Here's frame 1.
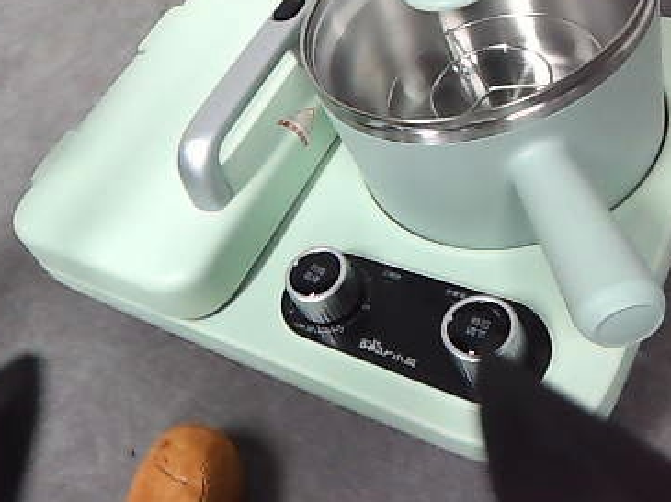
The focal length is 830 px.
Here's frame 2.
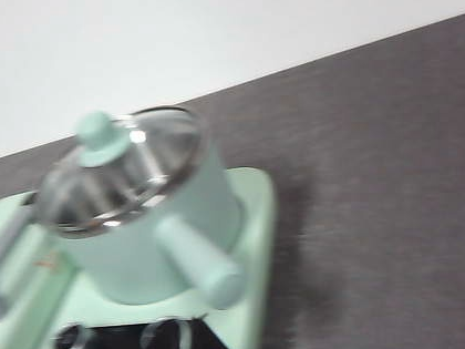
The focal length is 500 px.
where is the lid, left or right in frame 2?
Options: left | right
left
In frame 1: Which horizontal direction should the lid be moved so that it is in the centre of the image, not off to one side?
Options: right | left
left
